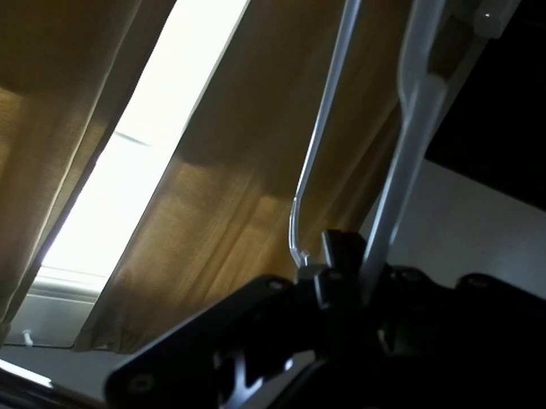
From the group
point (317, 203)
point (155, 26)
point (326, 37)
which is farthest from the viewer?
point (317, 203)

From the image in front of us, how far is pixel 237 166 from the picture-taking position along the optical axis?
4.287 ft

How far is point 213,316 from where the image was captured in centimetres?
10.4

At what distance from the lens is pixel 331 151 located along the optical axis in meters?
1.494

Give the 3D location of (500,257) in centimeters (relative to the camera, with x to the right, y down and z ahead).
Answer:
(88.0, 20.5, 163.4)

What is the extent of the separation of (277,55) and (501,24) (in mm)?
855

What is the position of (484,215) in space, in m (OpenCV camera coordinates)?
(0.823, 0.042, 1.642)

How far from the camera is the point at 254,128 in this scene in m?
1.291

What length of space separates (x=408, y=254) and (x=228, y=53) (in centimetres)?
115.8

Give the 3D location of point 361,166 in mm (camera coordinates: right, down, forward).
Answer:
(328, -140, 1557)

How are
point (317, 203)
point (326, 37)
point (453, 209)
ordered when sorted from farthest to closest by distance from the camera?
point (453, 209), point (317, 203), point (326, 37)

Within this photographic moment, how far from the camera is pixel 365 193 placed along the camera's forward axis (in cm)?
171.2

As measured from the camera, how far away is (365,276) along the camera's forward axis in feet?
0.441

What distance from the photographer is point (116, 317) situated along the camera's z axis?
1.323 meters

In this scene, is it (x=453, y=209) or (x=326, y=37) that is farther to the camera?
(x=453, y=209)

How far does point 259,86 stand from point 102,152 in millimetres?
496

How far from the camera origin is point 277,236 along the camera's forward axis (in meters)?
1.538

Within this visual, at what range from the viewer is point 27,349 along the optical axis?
1197 mm

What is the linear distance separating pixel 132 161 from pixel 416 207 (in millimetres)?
1159

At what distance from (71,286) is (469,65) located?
163.2 cm

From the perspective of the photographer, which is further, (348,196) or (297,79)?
(348,196)

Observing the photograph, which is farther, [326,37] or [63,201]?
[326,37]

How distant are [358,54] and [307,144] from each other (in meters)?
0.352
